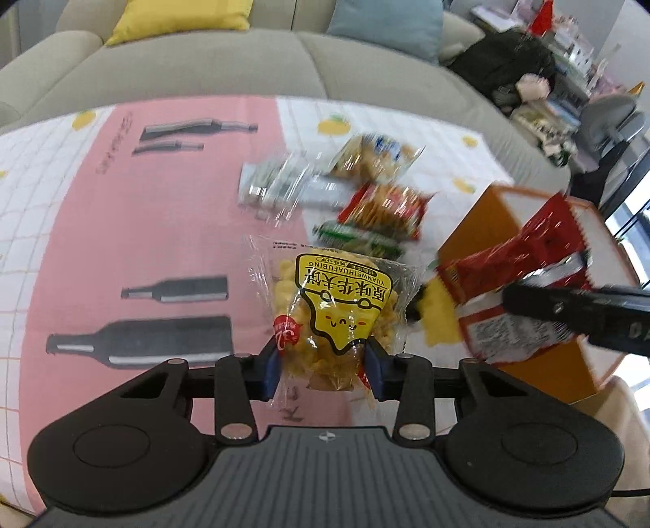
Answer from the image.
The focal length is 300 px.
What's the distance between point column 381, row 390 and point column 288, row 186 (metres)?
Best guess: 0.250 m.
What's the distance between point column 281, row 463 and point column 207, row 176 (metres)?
Best guess: 0.332 m.
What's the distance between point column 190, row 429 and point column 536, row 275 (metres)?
Best guess: 0.173 m.
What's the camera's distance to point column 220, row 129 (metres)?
0.376 m.
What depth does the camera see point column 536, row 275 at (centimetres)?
Close to 14.0 cm.
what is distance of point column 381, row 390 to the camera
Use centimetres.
Point column 381, row 390 sits about 10.2 cm away.
